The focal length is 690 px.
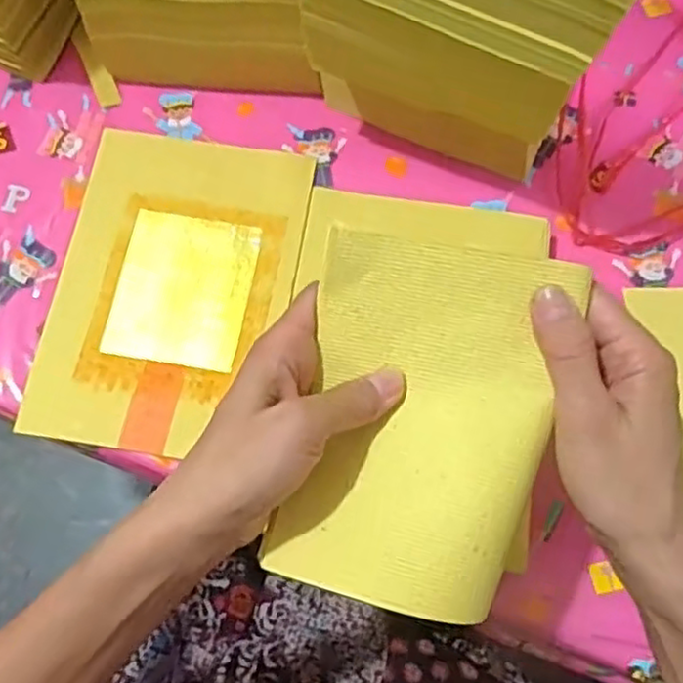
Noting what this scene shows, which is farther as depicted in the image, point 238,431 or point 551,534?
point 551,534

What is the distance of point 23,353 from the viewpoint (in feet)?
1.52

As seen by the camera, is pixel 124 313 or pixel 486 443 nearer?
pixel 486 443

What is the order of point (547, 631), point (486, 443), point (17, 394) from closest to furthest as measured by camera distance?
point (486, 443) → point (547, 631) → point (17, 394)

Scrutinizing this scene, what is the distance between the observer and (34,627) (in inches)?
11.19

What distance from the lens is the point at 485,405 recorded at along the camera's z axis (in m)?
0.30

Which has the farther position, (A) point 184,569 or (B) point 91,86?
(B) point 91,86

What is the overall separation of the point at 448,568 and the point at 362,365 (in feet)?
0.31

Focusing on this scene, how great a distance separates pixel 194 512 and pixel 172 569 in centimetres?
3.2

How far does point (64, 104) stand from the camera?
0.52 meters

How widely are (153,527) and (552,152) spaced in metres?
0.39

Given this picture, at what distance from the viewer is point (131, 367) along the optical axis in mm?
458

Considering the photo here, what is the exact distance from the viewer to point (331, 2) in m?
0.38

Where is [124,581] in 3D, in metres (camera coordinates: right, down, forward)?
(-0.087, 0.097, 0.280)

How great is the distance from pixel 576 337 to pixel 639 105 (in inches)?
12.50

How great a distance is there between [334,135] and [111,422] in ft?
0.85

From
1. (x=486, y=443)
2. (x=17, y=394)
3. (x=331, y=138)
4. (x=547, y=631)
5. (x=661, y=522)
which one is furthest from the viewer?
(x=331, y=138)

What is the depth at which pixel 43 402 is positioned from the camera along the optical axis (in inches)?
17.78

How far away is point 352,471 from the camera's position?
1.024ft

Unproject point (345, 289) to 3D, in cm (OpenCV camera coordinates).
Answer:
(0.2, -2.3, 31.2)

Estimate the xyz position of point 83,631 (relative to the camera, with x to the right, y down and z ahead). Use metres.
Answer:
(-0.105, 0.118, 0.283)

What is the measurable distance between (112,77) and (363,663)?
0.47 meters

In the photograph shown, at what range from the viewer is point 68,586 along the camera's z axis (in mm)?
281
